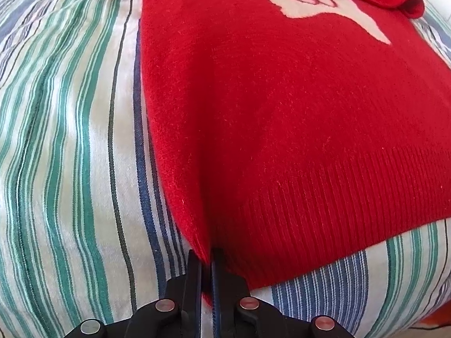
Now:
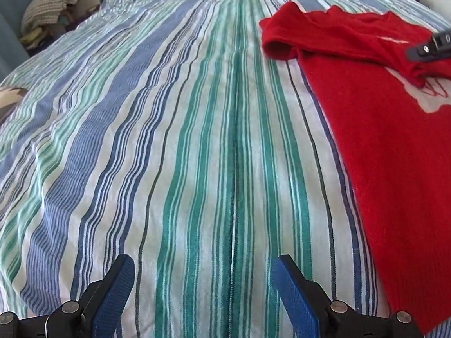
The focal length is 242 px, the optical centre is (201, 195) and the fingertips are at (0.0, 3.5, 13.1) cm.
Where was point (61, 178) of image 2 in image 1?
out of view
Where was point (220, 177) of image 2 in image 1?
[22, 124]
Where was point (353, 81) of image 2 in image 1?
out of view
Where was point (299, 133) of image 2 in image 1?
[107, 60]
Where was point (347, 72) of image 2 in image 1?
out of view
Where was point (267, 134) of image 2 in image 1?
[71, 69]
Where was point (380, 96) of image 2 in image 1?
[225, 5]
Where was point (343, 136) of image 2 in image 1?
[149, 52]
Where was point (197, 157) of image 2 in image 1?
[12, 109]
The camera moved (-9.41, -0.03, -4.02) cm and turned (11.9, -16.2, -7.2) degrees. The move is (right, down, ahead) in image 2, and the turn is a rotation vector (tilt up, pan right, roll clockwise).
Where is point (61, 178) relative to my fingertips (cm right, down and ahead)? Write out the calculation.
Match in image 1: out of view, so can't triangulate
Depth ≈ 21.7 cm
Right of the camera ≈ -14.3 cm
Down from the camera ≈ -1.7 cm
Offset = (right, down, depth) - fingertips = (-14.3, -1.7, 21.7) - (0.0, 3.5, 13.1) = (-14.3, -5.2, 8.6) cm
If I closed now, would that point be between the fingertips? no
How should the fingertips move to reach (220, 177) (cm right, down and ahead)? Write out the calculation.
Match in image 1: (22, 124)
Lens distortion: too large to triangulate
Depth ≈ 17.1 cm
Right of the camera = (x - centre x) * depth / focal length = (220 - 201) * 17.1 / 242 = 1.3 cm
Down from the camera = (y - centre y) * depth / focal length = (177 - 195) * 17.1 / 242 = -1.3 cm
Offset = (right, down, depth) - fingertips = (1.3, -1.3, 17.1) - (0.0, 3.5, 13.1) = (1.3, -4.8, 4.0) cm
If I closed now, would that point be between the fingertips? no
